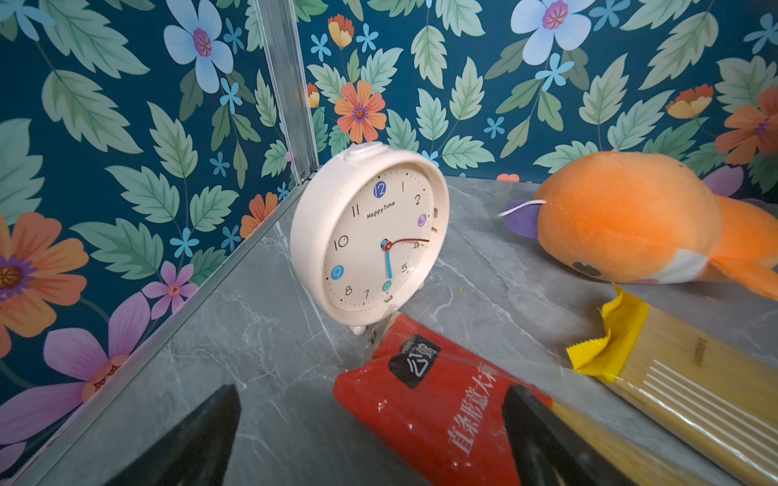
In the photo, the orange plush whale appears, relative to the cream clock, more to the right.
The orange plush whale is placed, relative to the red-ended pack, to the right in this shot.
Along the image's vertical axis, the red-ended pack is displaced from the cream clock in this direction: down.
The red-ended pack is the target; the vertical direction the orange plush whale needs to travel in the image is down.
